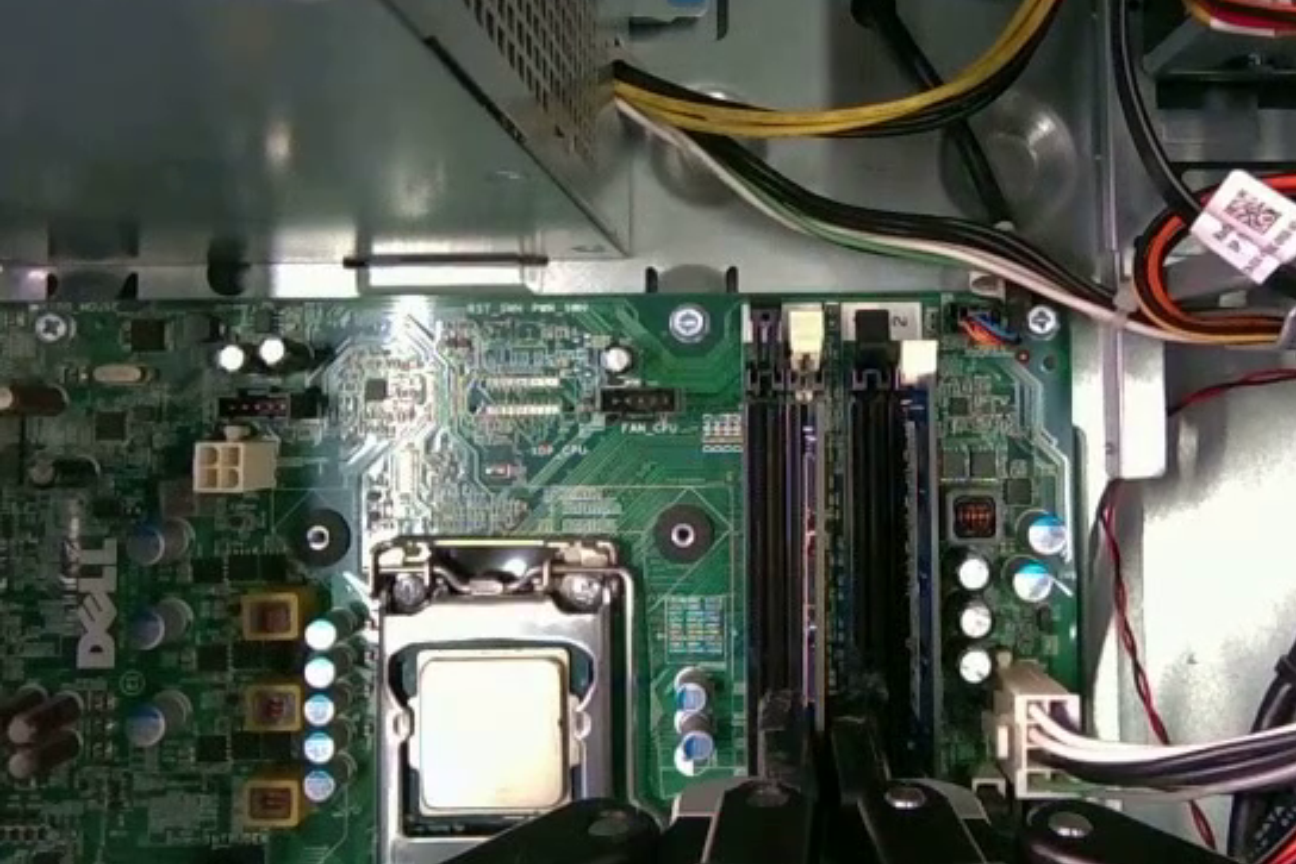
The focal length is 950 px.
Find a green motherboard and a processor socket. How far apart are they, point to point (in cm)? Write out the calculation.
Green motherboard: pixel (551, 424), depth ≈ 19.4 cm
Processor socket: pixel (494, 720), depth ≈ 18.5 cm
Offset in the image plane ≈ 5.9 cm
Depth offset = 19.4 - 18.5 = 0.9 cm
Straight-line distance = √(offset in the image plane² + depth offset²) = √(5.9² + 0.9²) = 6.0 cm
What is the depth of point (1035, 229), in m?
0.204
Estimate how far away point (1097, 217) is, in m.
0.204
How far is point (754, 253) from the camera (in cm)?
20.4
